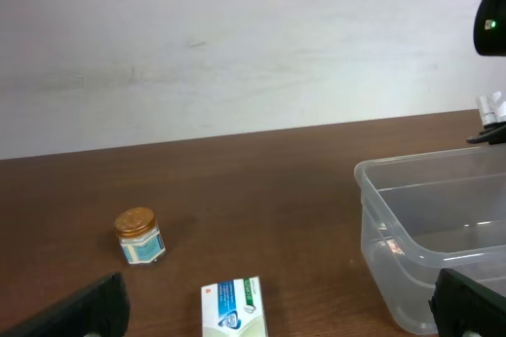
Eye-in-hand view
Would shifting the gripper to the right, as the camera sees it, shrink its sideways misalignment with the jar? No
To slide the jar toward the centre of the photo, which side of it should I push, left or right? Left
